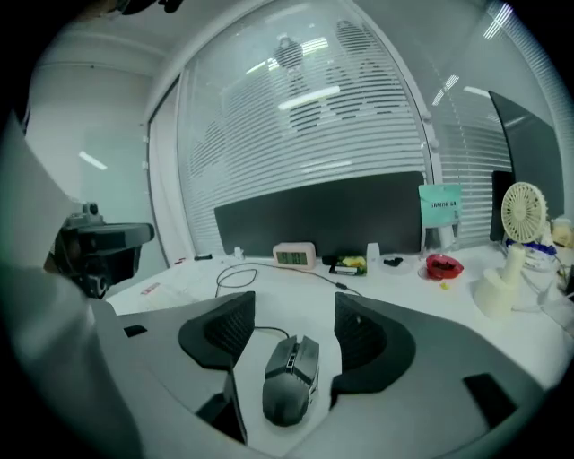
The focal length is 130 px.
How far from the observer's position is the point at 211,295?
1.102 feet

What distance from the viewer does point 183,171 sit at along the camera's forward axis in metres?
0.706

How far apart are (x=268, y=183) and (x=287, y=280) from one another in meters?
0.368

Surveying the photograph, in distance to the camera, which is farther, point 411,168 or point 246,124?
point 246,124

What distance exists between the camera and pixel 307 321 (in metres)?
0.224

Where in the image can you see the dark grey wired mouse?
(291,377)

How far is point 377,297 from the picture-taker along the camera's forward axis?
238mm

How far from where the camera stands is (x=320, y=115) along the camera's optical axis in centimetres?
38.7

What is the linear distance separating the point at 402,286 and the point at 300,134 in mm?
550

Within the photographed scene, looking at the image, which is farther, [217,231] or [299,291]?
[217,231]

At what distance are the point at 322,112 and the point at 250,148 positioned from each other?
1.045 ft

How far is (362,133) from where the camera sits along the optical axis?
1.153 ft

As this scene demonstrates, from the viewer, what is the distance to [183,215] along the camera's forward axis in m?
0.748

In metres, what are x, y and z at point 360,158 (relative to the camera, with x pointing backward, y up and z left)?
(-0.377, 0.226, -0.220)

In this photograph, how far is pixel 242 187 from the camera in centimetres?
57.1

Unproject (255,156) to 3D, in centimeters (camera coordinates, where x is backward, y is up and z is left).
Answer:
(-51.4, 30.2, 15.1)

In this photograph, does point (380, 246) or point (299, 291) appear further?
point (380, 246)

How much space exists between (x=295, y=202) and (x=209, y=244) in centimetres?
63.3
